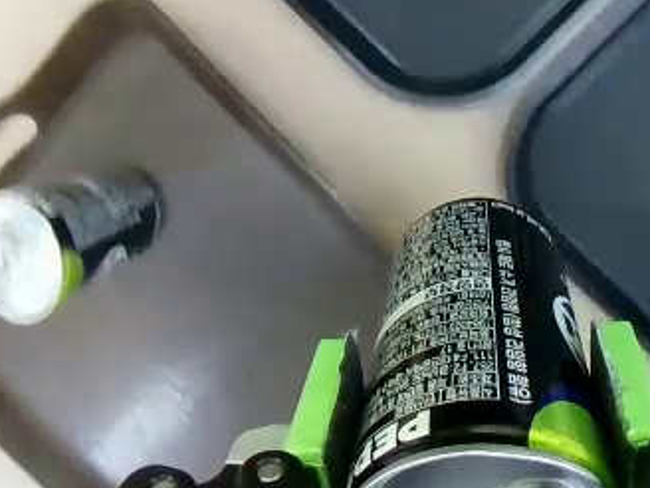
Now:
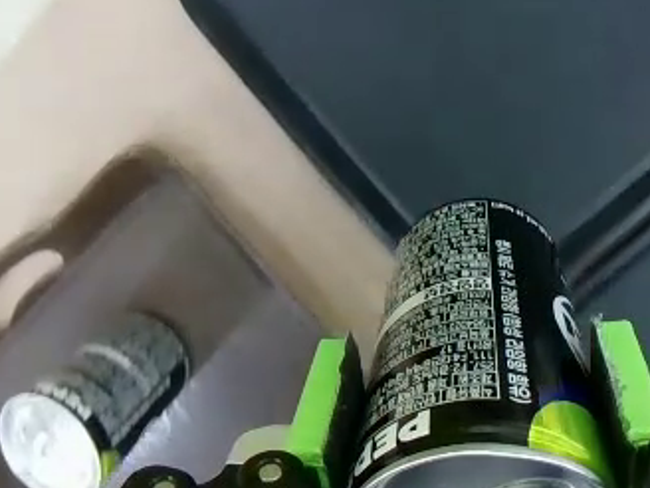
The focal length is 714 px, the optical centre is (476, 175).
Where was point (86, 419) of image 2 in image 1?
[49, 215]
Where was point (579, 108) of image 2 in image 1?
out of view
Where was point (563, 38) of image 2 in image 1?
out of view
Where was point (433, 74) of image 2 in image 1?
out of view
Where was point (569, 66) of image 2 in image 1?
out of view
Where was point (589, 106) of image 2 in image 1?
out of view
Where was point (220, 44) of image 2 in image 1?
out of view
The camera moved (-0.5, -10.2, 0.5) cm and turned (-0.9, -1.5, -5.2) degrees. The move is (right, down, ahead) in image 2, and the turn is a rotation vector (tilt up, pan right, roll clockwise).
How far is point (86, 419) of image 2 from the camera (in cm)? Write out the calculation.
Same point in image 1: (49, 215)
Lens distortion: too large to triangulate
Depth by eye ≈ 24.6 cm
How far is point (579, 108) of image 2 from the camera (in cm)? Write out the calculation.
Same point in image 1: out of view, so can't triangulate
Depth by eye ≈ 33.6 cm
